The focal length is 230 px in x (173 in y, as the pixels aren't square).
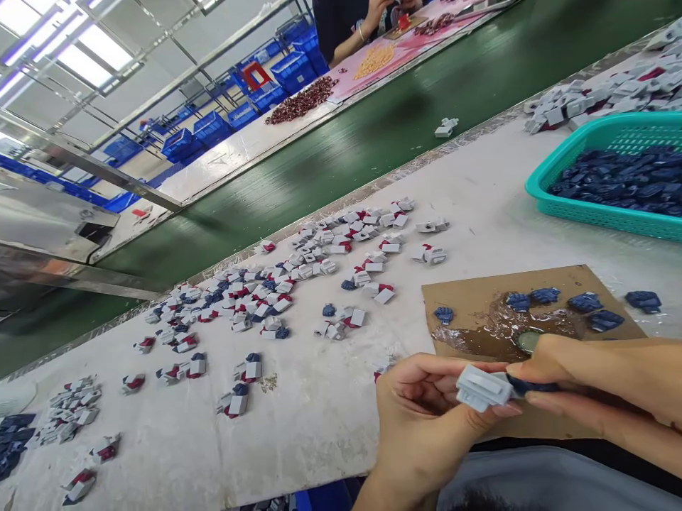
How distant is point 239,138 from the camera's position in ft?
2.938

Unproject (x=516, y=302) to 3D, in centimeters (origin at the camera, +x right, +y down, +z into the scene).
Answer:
(17.2, 6.1, 22.2)

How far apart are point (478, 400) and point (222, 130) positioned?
3.845m

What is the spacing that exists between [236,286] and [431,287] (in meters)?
0.306

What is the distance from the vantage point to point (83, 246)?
34.65 inches

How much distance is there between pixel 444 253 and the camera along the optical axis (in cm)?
27.4

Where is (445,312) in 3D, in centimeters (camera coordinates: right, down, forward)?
(11.2, 8.2, 24.2)

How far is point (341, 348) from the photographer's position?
0.911ft

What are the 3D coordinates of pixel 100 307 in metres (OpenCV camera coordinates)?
(-0.669, 0.193, 0.606)

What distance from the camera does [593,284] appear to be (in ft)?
0.708

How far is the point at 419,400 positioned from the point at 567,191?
1.047ft

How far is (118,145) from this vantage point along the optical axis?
5.045 meters

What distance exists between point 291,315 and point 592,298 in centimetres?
33.5

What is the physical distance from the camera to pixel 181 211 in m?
0.754

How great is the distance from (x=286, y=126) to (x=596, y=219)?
0.840 m

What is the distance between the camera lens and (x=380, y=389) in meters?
0.159

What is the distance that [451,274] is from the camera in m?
0.273

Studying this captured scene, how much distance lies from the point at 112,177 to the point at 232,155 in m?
0.361
